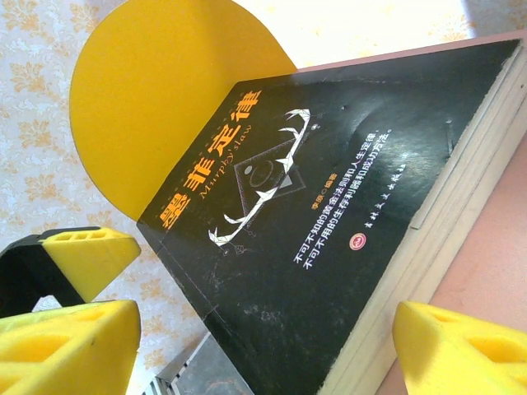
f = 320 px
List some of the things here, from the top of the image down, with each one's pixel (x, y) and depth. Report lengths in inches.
- yellow round board: [149, 78]; 9.4 in
- black book: [296, 223]; 5.0 in

